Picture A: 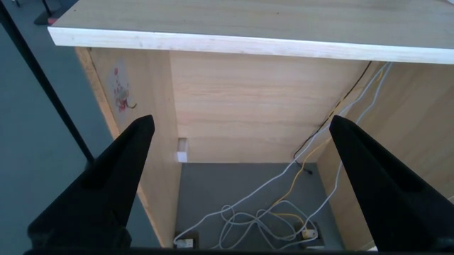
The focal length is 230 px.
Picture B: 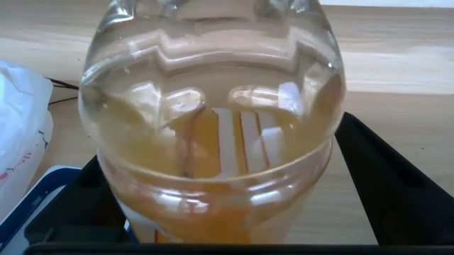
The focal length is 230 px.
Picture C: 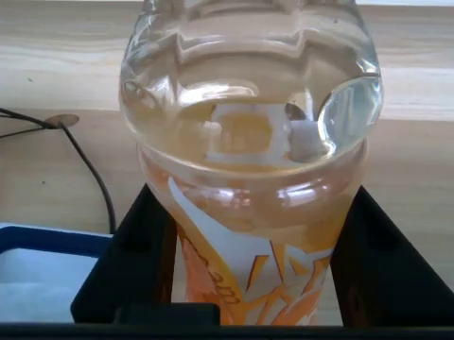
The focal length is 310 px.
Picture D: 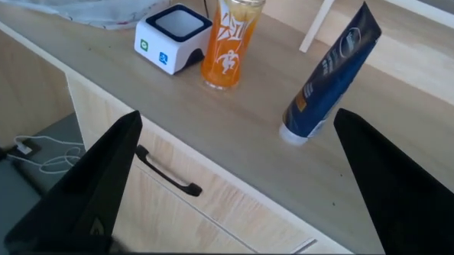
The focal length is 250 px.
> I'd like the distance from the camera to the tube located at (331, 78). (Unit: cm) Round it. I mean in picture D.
29 centimeters
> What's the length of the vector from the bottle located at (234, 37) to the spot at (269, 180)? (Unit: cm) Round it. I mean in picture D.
21 centimeters
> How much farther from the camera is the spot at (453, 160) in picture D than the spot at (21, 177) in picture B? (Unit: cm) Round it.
24 centimeters
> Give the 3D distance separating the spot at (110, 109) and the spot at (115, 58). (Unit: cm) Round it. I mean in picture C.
8 centimeters
